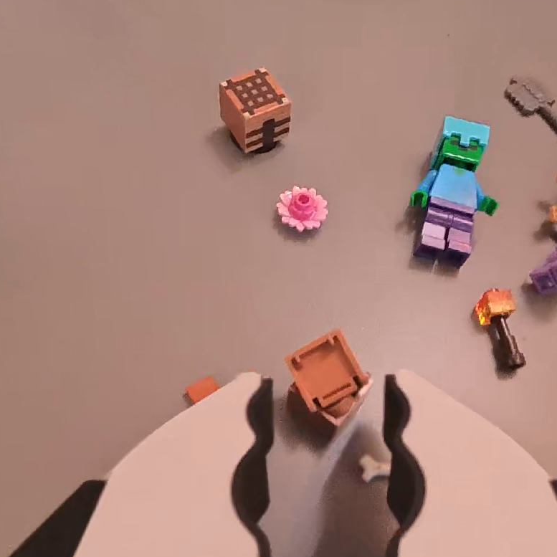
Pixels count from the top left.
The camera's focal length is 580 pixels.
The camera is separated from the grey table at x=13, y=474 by 14.1 centimetres.
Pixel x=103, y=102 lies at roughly 20.8 centimetres from the camera.
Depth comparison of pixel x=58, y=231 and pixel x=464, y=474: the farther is pixel x=58, y=231.
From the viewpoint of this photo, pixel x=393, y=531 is 13.6 centimetres away.
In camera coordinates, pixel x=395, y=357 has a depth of 16.3 centimetres.
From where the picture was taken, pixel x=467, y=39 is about 23.5 centimetres away.
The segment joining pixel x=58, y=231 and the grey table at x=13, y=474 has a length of 7.2 centimetres.
